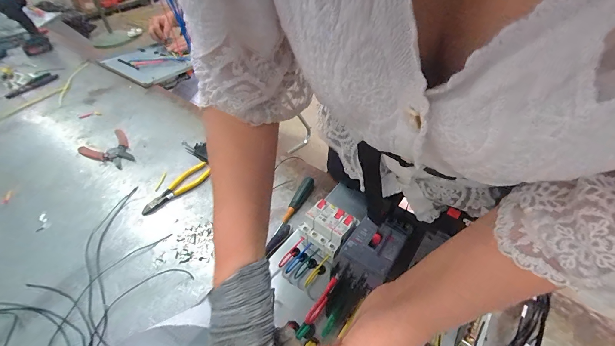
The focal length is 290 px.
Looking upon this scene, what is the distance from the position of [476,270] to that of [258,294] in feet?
0.598

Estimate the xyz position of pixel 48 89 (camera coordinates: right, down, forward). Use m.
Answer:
(-0.916, -0.294, 1.038)

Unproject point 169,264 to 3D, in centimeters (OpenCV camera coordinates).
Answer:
(-24.3, 16.1, 51.6)

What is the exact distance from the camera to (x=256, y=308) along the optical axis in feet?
0.808

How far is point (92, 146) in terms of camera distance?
768mm

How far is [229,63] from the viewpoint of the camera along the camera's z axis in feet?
0.744

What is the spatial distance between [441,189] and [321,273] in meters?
0.227

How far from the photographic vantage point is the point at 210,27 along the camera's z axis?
7.90 inches

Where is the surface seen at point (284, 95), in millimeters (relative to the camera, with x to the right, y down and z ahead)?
(-24, -83, 313)

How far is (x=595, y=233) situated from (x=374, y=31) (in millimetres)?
198

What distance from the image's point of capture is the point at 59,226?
1.938ft

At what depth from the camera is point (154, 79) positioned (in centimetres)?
102.6

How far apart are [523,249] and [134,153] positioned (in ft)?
2.607

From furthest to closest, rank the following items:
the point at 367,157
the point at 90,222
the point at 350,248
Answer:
the point at 90,222 → the point at 350,248 → the point at 367,157

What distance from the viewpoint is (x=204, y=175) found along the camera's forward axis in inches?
25.90

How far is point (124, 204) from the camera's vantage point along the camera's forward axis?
0.620 metres

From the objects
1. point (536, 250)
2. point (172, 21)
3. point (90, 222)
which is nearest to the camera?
point (536, 250)

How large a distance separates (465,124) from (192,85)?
3.773 ft

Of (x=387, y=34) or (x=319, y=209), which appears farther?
(x=319, y=209)

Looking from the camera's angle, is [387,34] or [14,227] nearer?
[387,34]

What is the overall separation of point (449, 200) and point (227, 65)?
1.032ft

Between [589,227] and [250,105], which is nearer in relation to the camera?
[589,227]

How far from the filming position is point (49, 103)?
0.948 meters
